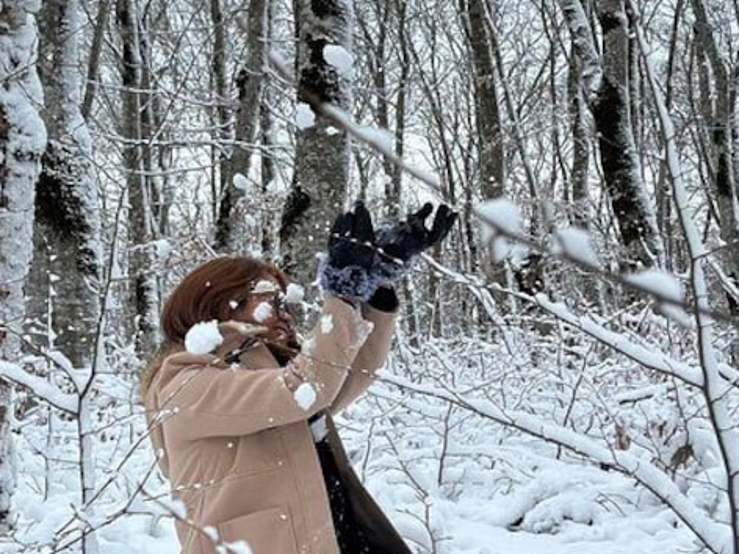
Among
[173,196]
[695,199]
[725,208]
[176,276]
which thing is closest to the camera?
[725,208]

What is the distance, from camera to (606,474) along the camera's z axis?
3789mm

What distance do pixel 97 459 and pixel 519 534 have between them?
2270mm

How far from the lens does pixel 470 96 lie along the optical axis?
63.5 ft

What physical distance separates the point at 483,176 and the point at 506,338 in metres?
5.70

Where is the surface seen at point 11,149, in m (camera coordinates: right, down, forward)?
(-1.06, -0.38, 3.08)

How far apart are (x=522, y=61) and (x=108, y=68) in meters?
7.88

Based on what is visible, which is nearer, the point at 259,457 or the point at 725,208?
the point at 259,457

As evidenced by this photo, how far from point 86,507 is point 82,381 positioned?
387mm

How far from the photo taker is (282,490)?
2.34 meters

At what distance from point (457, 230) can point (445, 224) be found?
12599 millimetres

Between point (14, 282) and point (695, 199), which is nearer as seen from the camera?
point (14, 282)

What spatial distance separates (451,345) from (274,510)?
6542mm

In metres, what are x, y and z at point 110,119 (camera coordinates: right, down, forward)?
(-3.18, -1.93, 12.83)

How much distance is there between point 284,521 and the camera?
2.30 metres

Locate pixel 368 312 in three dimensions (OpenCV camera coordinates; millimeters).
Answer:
(-3, 84, 2514)

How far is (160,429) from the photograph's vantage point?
8.59 ft

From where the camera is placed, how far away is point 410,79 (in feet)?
56.0

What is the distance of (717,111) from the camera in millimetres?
13290

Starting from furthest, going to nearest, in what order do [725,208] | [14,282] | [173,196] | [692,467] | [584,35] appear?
[173,196], [725,208], [584,35], [692,467], [14,282]

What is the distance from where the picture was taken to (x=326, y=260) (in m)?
2.39

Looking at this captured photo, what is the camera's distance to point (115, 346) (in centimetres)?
633

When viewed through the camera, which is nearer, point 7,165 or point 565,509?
point 7,165
